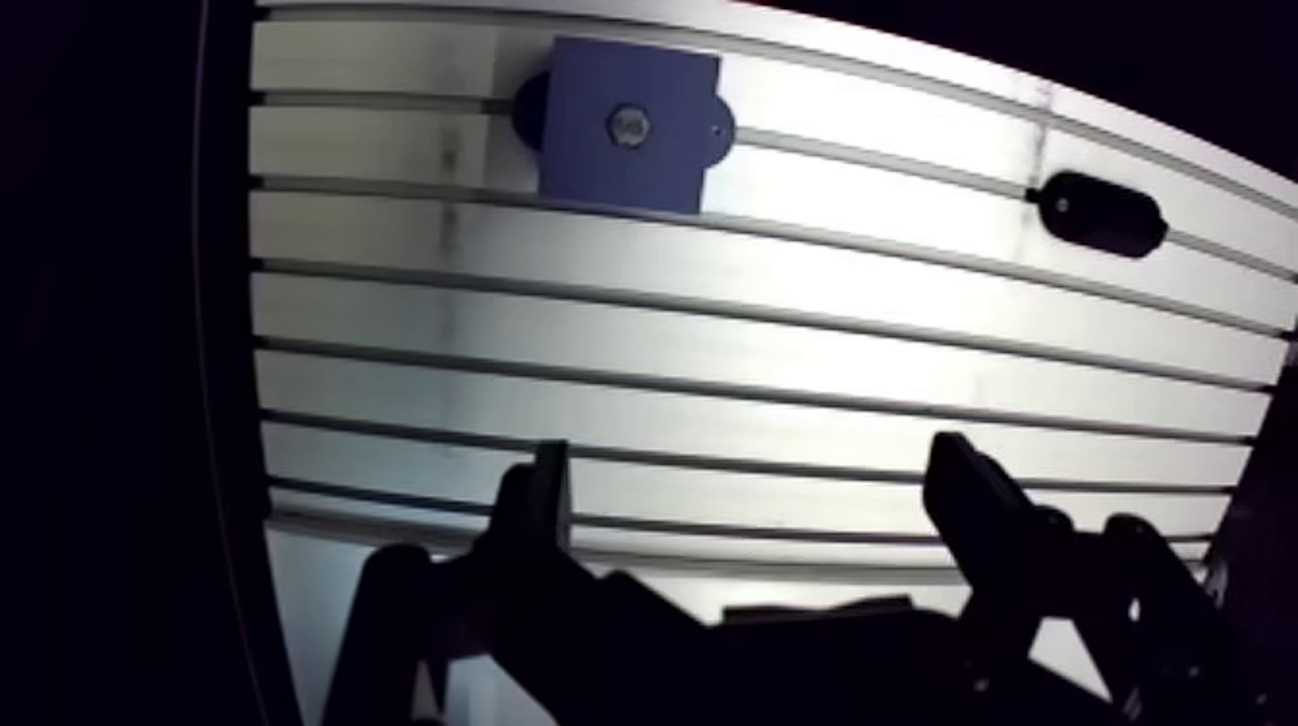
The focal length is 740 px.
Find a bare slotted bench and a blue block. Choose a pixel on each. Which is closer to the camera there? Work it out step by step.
Bare slotted bench: at (773, 348), depth ≈ 43.3 cm
Blue block: at (578, 163), depth ≈ 32.2 cm
Comparison: 32.2 < 43.3
Answer: blue block
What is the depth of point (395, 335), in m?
0.423
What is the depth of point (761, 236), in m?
0.409
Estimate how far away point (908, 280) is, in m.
0.419
